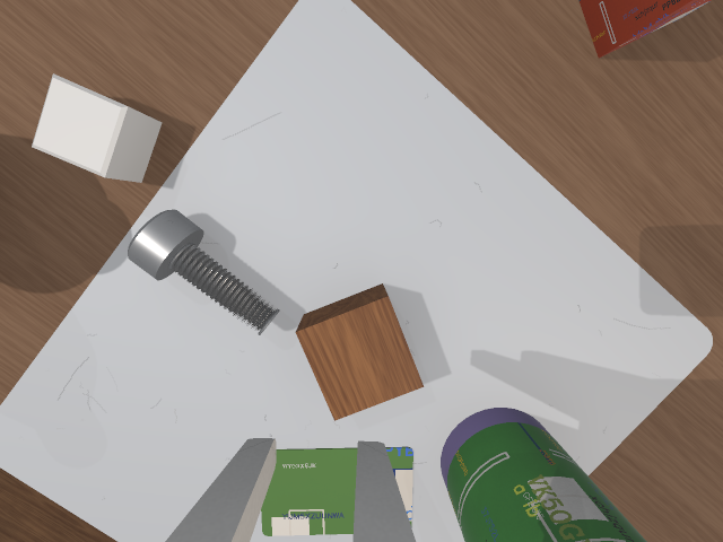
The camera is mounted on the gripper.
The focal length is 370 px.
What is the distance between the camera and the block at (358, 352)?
169 millimeters.
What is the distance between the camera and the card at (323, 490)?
211 millimeters.
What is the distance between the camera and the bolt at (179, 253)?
167 millimeters.
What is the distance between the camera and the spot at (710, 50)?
181 millimeters.
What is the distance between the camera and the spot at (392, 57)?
177 millimeters.
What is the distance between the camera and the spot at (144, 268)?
164 millimeters.
